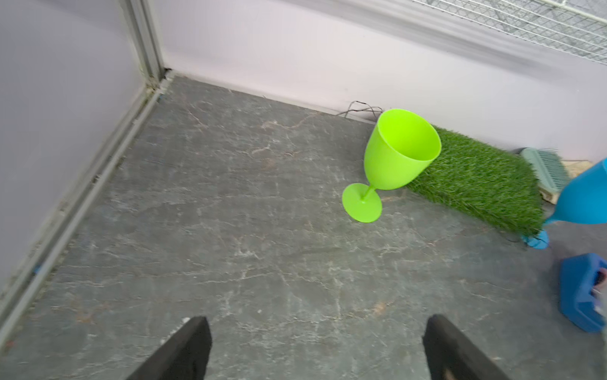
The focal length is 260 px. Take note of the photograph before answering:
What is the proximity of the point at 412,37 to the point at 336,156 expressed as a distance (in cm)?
24.5

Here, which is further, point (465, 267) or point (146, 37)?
point (146, 37)

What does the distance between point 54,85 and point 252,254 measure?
336 millimetres

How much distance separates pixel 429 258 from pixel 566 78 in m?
0.448

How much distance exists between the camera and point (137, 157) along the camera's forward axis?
0.415 m

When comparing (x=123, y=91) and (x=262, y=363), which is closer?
(x=262, y=363)

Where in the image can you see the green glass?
(393, 158)

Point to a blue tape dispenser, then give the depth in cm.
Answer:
(583,296), 40.4 cm

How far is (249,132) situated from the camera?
1.595 feet

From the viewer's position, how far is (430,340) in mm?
90

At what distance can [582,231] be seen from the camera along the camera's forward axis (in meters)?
0.521

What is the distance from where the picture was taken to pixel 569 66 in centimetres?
46.9

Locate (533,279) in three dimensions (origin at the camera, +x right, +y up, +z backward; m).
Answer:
(0.405, -0.147, -0.438)

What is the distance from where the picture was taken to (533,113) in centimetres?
54.7

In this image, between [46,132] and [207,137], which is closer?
[46,132]

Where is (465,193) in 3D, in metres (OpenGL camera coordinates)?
(0.302, -0.006, -0.464)

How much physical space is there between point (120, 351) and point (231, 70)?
1.568 ft

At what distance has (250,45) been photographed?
50.1cm

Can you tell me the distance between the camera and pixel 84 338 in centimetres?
29.1
